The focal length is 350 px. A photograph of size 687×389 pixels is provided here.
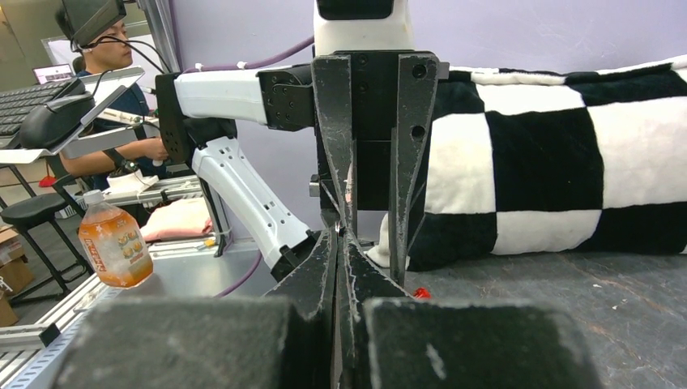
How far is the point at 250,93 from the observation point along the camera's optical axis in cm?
36.2

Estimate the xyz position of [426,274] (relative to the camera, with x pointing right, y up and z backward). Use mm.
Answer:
(148, -137, -611)

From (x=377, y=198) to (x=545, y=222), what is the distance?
41.1cm

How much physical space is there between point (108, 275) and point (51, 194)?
6.537ft

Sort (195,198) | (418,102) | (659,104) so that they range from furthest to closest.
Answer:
1. (195,198)
2. (659,104)
3. (418,102)

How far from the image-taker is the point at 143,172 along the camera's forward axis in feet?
4.34

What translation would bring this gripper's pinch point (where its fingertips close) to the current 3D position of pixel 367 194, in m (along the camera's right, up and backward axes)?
(0.019, 0.017, -0.085)

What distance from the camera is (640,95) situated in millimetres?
512

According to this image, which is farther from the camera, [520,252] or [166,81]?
[520,252]

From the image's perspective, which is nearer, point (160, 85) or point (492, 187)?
point (160, 85)

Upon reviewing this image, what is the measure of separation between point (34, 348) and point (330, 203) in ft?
2.17

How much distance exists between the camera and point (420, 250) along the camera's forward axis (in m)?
0.60

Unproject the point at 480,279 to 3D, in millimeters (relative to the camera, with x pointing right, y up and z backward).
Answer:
(229, -138, -577)

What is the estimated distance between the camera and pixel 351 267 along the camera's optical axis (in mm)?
98

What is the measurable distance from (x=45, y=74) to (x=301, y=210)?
15.071ft

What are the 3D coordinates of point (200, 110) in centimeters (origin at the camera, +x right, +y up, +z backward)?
(-17.8, 10.7, -44.0)

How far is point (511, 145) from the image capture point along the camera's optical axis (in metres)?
0.52

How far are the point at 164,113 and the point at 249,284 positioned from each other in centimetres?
34.3

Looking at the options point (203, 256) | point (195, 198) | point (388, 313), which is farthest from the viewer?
point (195, 198)

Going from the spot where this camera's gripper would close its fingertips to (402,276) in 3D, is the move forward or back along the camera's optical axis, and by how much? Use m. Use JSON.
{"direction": "forward", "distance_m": 0.020}

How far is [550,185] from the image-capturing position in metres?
0.51

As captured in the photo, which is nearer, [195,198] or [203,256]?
[203,256]

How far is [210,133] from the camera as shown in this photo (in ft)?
1.60

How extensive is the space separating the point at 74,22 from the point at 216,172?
47.9 cm

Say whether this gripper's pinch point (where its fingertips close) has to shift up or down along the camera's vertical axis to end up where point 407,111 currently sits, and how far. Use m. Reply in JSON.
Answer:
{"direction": "up", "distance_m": 0.062}

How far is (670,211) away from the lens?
1.677 feet

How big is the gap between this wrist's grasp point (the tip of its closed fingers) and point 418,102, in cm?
8.7
